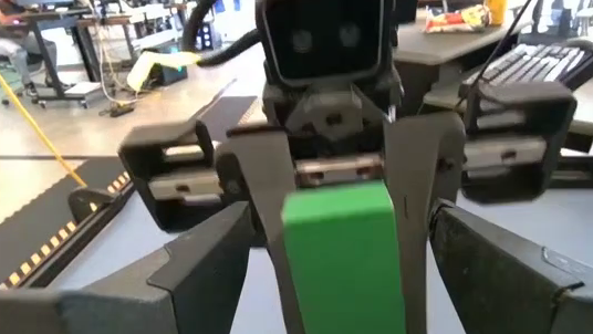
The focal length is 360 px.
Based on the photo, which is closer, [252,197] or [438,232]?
[438,232]

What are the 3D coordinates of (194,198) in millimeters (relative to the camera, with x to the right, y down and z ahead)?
(-47, 14, 165)

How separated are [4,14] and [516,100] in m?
5.400

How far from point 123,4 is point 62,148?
94.07 inches

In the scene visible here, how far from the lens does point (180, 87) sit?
4.546 meters

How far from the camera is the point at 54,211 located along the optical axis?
2.192m

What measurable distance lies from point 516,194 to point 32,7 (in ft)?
17.141

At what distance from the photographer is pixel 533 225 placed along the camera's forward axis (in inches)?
17.88

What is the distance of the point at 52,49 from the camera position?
435.9cm

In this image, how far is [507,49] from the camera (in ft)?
3.031

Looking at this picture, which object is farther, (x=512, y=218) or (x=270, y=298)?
(x=512, y=218)

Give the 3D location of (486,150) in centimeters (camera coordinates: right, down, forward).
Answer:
(8.0, -0.7, 14.8)

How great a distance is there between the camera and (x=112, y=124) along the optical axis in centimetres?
360.7

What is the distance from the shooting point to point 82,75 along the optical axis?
4.684 m

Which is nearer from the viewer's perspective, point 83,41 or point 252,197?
point 252,197

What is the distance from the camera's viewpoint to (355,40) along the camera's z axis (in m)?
0.138

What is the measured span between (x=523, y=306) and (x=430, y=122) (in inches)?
3.15
